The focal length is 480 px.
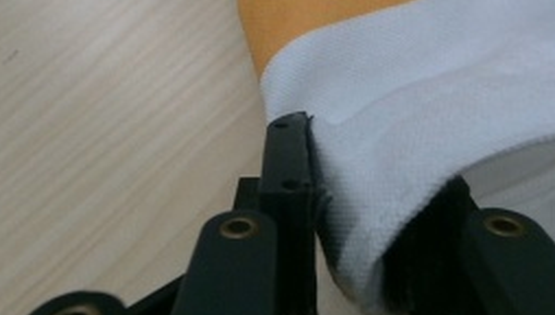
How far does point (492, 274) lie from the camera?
2.38 inches

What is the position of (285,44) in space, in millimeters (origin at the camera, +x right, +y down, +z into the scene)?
(3, -40, 164)

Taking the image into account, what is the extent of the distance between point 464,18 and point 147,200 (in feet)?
0.410

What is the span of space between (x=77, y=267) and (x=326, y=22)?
116 millimetres

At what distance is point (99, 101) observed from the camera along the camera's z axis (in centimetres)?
19.4

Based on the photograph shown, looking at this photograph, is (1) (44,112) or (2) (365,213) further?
(1) (44,112)

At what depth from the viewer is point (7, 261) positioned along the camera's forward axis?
0.169 metres

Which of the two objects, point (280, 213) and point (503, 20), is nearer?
point (280, 213)

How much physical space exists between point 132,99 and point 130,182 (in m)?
0.038

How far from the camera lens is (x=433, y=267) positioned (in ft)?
0.257

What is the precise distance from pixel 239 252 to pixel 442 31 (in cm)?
12.4

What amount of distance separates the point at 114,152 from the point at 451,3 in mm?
133

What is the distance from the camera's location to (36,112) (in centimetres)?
20.2

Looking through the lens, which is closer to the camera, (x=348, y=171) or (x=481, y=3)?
(x=348, y=171)

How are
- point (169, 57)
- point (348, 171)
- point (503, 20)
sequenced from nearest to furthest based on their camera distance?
1. point (348, 171)
2. point (503, 20)
3. point (169, 57)

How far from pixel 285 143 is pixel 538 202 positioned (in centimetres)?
6.0

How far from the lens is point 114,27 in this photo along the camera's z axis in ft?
0.704

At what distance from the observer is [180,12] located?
0.677ft

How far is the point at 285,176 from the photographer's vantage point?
83mm

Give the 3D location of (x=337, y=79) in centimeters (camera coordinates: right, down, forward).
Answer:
(2.0, -2.6, 15.4)

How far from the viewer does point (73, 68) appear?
20.9cm

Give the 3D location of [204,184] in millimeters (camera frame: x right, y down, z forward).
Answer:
(-24, 9, 158)

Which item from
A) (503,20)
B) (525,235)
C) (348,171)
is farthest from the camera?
(503,20)
